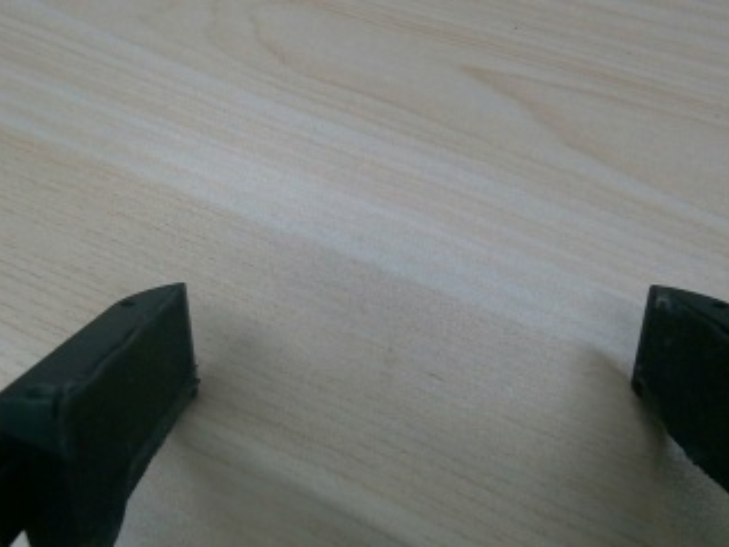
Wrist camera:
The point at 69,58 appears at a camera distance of 14.4 centimeters.
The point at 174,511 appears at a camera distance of 8.8 centimeters.
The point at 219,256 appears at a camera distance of 11.3 centimeters.
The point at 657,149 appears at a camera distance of 12.7 centimeters.
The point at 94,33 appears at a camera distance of 14.9 centimeters.
